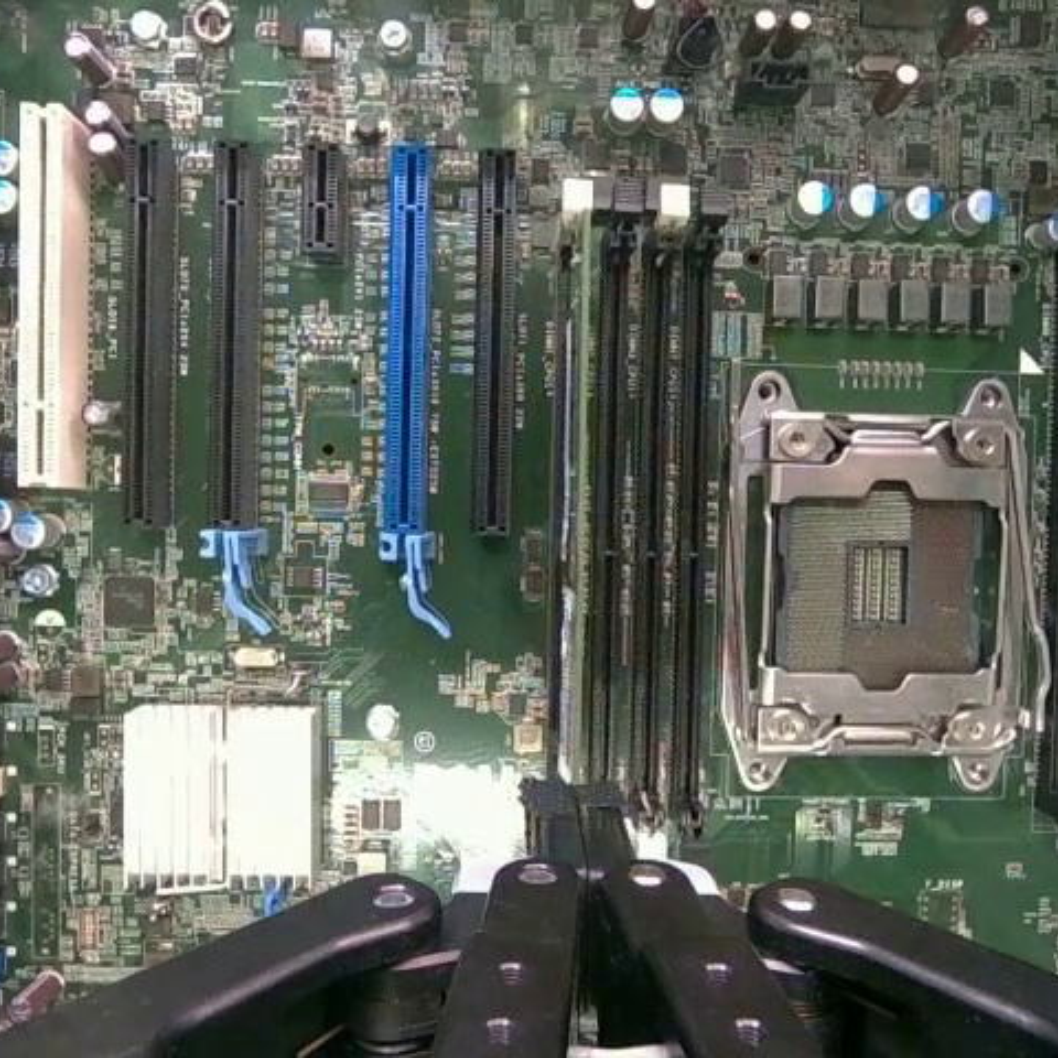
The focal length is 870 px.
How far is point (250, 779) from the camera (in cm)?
20.2
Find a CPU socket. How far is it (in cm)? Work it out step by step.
Location: (880, 638)
Edge pixels: (886, 417), (886, 754)
Apparent span = 754 - 417 = 337 px
Physical span ≈ 8.3 cm
Distance = focal length × physical span / apparent span = 870 × 8.3 / 337 = 21.4 cm
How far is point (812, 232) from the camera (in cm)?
21.3
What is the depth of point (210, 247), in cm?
20.7
